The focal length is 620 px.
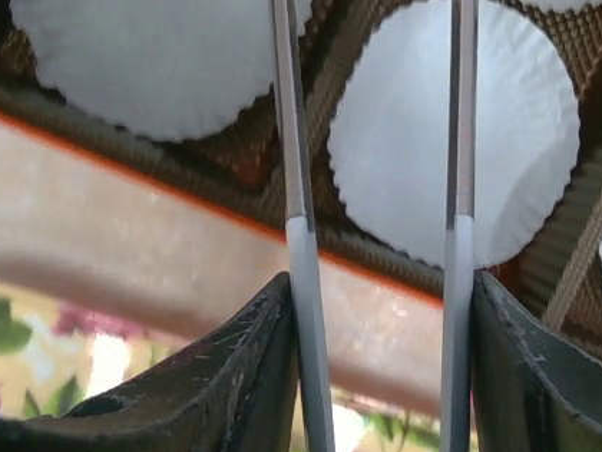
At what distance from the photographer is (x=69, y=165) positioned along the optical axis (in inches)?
9.04

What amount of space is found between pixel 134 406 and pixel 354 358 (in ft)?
0.60

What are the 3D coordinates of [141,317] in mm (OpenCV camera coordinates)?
(-57, 33, 240)

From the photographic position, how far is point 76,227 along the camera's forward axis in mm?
233

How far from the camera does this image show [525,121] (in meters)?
0.23

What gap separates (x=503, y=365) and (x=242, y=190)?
5.28 inches

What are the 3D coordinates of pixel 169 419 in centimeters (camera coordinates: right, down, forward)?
(-1.3, 2.0, 6.7)

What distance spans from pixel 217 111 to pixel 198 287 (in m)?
0.07

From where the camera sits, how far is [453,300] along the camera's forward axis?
0.13 m

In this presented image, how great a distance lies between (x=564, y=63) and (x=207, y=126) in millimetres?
139

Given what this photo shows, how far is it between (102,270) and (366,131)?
107 millimetres

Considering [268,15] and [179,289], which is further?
[179,289]

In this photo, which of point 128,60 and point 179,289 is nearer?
point 128,60

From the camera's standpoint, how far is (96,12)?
0.21 metres

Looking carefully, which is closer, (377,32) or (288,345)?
(288,345)

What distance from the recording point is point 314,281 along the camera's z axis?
0.14 meters

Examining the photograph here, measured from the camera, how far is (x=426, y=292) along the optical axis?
196 millimetres

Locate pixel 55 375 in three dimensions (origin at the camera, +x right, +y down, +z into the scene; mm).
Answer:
(-85, 52, 237)

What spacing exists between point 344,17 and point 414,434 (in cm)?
16.7

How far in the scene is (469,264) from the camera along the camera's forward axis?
0.14 metres

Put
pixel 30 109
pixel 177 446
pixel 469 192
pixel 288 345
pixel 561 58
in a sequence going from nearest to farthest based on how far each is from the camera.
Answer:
pixel 177 446 → pixel 288 345 → pixel 469 192 → pixel 30 109 → pixel 561 58

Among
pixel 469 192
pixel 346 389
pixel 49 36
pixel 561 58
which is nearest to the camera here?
pixel 469 192

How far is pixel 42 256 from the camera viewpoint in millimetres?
233
